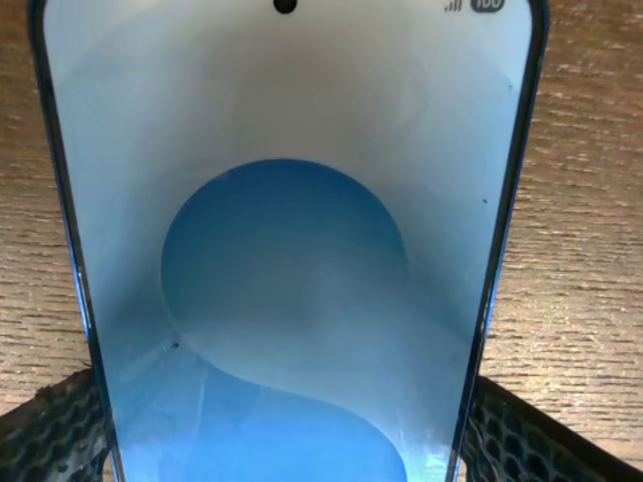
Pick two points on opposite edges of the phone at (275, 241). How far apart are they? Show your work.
Physical span ≈ 8.0 cm
Endpoints: (68, 241), (504, 241)
Span in pixels = 504 - 68 = 436 px
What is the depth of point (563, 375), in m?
0.096
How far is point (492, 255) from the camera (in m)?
0.082
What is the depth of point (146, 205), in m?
0.073
